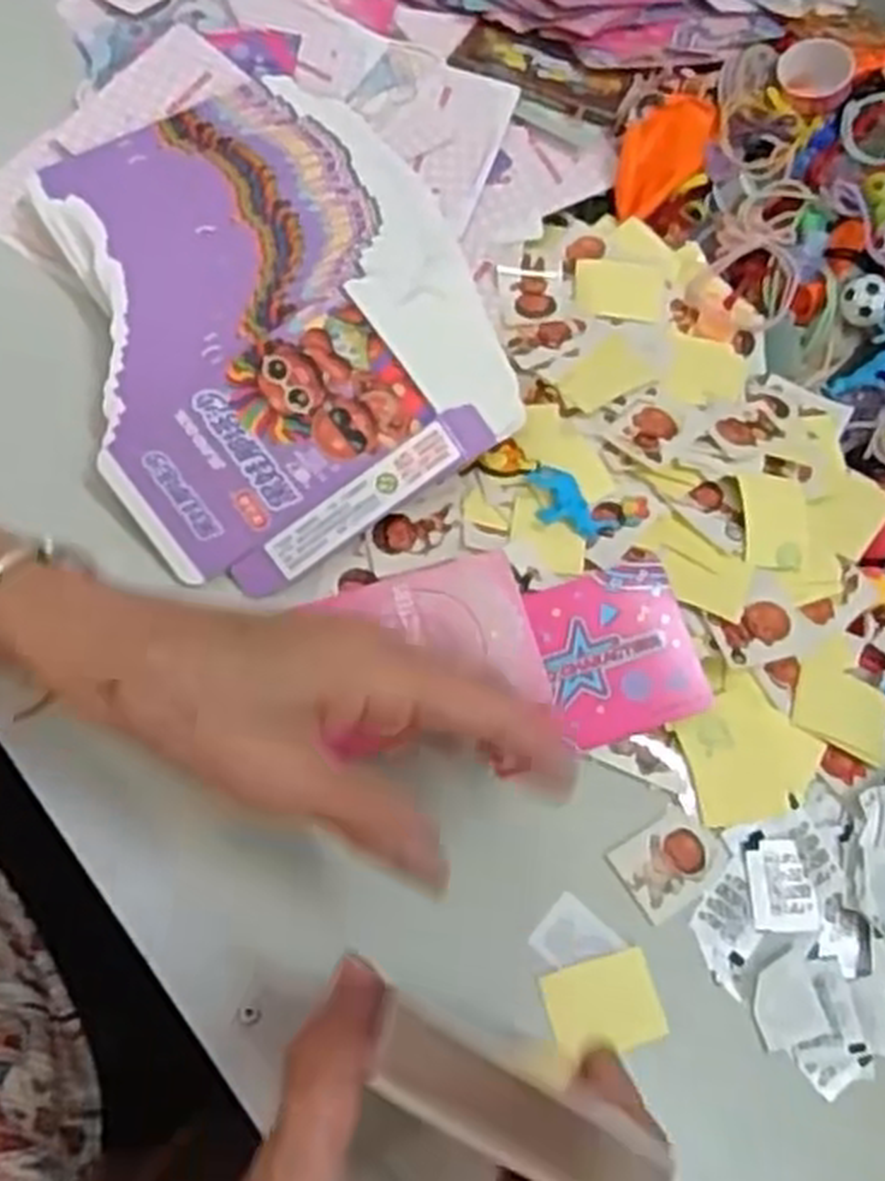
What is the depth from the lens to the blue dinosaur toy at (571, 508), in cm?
42.5
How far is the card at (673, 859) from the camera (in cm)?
38.9
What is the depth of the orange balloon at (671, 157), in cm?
51.3
